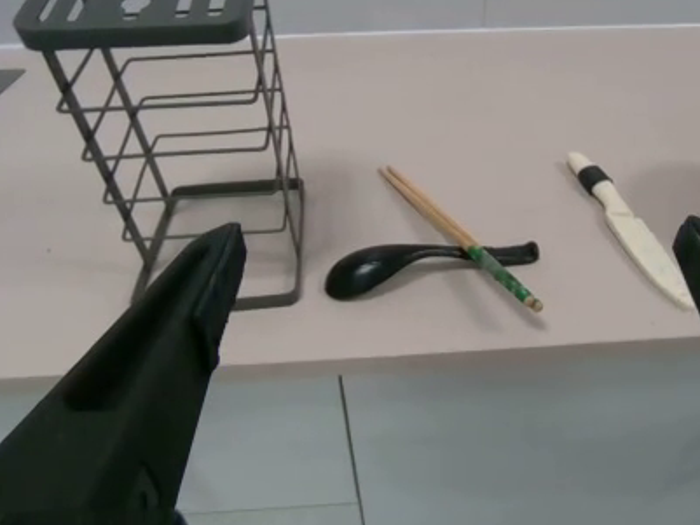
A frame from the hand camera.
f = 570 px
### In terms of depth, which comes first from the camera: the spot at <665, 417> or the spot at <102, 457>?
The spot at <102, 457>

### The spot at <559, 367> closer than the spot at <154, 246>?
Yes

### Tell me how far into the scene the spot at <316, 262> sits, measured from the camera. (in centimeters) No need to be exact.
About 45 cm

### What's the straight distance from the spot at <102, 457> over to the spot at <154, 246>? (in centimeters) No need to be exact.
About 42 cm

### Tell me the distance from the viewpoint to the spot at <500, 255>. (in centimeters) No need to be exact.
About 43 cm

